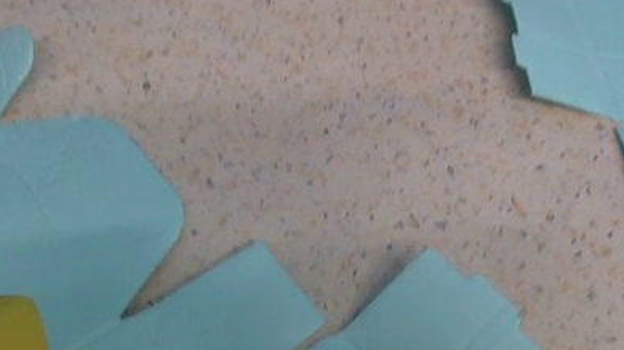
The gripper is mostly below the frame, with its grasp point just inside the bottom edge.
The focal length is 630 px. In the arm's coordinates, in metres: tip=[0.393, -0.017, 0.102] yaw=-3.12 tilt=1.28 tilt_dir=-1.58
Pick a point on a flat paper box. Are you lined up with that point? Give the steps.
Flat paper box: at (71, 221)
Going straight down, the gripper lands: below the picture
Gap right in the picture: about -0.084 m
Gap up in the picture: about 0.076 m
Picture right, in the arm's axes = (cos(yaw), sin(yaw)) = (cos(-3.12), sin(-3.12)) = (-1.000, -0.022)
Picture up, in the arm's axes = (-sin(yaw), cos(yaw)) = (0.022, -1.000)
Move = gap right * picture right + gap up * picture up = -0.084 * (-1.000, -0.022) + 0.076 * (0.022, -1.000) = (0.086, -0.074) m
Target = tip + move = (0.393, -0.017) + (0.086, -0.074) = (0.479, -0.091) m
Distance to move = sqrt(0.086^2 + (-0.074)^2) = 0.113 m
Lined up (within 0.02 m)? 0.113 >= 0.02, so no
